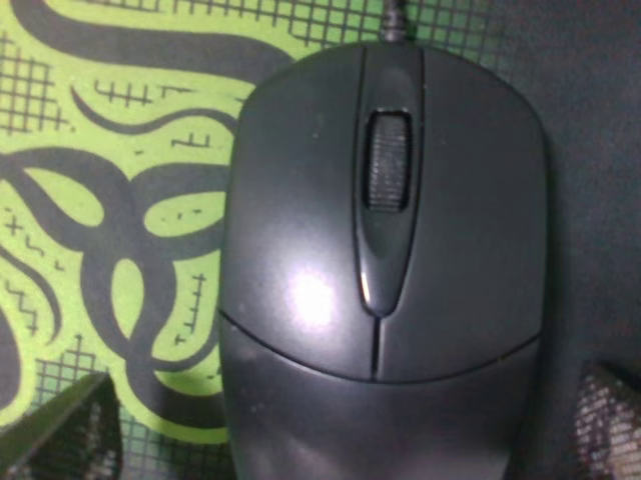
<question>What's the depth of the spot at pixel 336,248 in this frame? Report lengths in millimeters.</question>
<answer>110</answer>
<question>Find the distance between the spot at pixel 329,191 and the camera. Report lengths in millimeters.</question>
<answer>111</answer>
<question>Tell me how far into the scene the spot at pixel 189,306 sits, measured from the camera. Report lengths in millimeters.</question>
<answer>140</answer>
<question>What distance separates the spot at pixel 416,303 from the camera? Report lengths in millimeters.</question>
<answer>109</answer>
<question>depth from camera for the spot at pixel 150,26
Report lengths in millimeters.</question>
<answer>135</answer>
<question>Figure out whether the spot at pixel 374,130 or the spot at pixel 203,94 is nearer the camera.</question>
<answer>spot at pixel 374,130</answer>
